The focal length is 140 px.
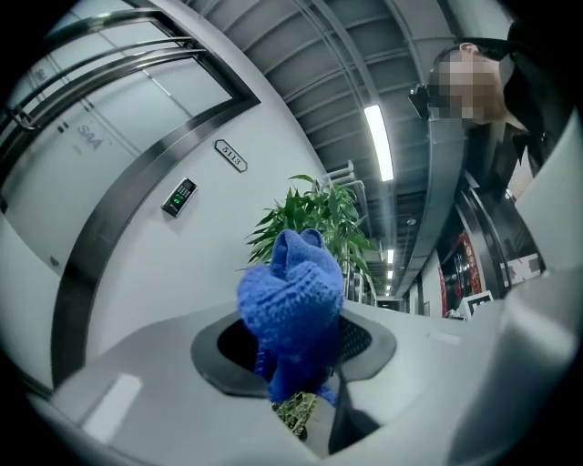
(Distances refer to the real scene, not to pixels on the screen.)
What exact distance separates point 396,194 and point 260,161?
266.4cm

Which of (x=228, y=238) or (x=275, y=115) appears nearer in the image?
(x=228, y=238)

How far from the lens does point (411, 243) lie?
3.27 metres

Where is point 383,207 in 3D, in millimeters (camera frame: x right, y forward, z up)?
(2029, 2637, 483)

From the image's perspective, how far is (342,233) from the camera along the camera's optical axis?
0.56m

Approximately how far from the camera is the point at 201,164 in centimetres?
63.0

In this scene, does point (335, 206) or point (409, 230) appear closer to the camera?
point (335, 206)

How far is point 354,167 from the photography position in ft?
7.05

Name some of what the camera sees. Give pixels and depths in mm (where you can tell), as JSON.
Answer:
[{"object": "plant", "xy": [319, 215], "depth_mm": 638}, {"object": "blue cloth", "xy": [291, 304]}]

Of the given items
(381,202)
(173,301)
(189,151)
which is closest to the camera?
(173,301)

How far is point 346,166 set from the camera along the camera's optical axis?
7.158 ft

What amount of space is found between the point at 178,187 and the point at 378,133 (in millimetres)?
2146

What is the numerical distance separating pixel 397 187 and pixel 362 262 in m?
2.52

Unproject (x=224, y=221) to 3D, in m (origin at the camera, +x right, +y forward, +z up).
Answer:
(-0.359, 0.714, 0.047)

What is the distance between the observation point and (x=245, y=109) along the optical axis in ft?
2.93

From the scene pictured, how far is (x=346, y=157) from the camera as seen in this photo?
6.722 ft

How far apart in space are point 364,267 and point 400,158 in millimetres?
2290

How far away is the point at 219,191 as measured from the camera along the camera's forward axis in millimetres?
712
